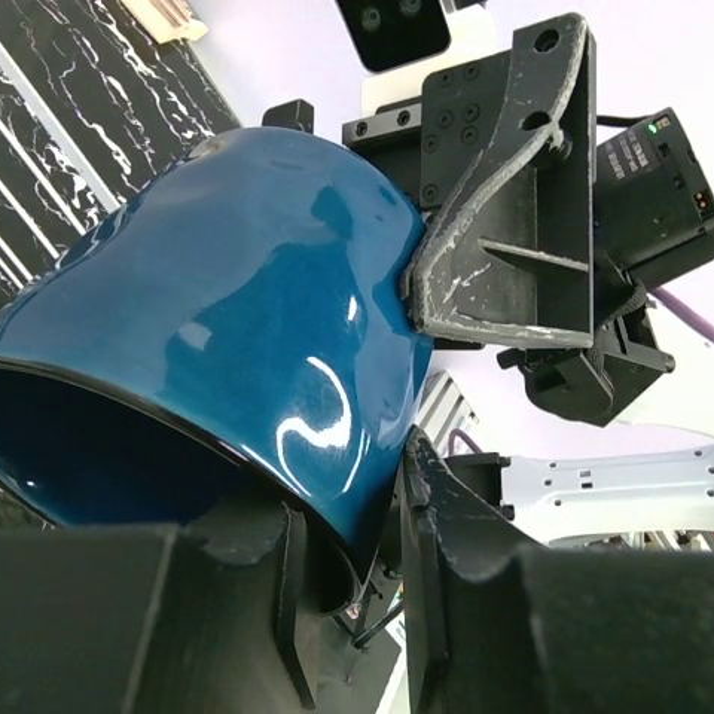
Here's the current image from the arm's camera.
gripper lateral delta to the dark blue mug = 2.3 centimeters left.
